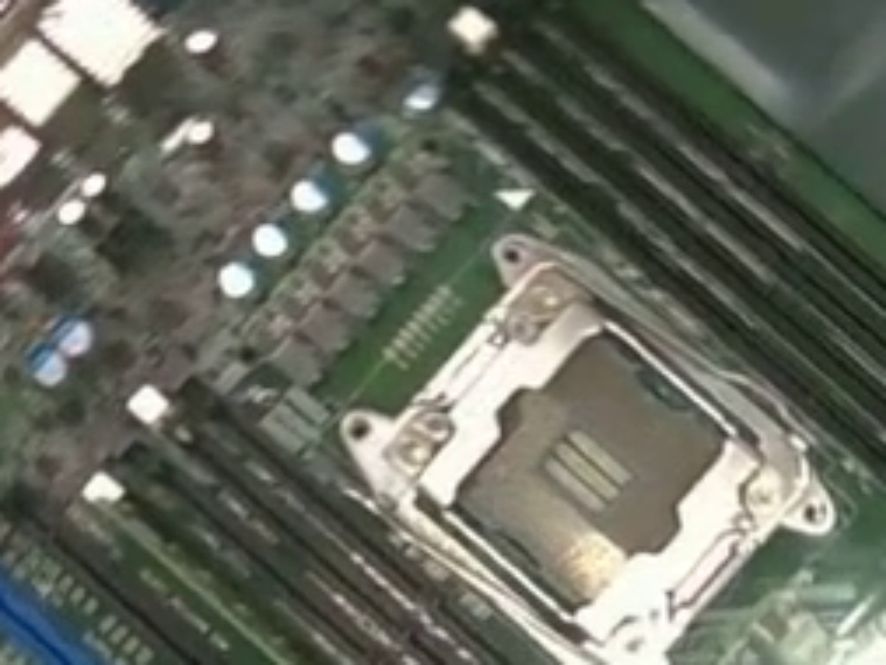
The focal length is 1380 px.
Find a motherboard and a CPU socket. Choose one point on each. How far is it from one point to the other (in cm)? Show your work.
Motherboard: at (425, 491), depth ≈ 32.6 cm
CPU socket: at (583, 467), depth ≈ 32.8 cm
Difference across the image ≈ 3.8 cm
Depth difference = 32.8 − 32.6 = 0.2 cm
Straight-line distance = √(difference across the image² + depth difference²) = √(3.8² + 0.2²) = 3.8 cm
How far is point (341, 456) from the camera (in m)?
0.333
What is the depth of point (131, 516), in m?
0.319
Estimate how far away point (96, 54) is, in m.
0.306
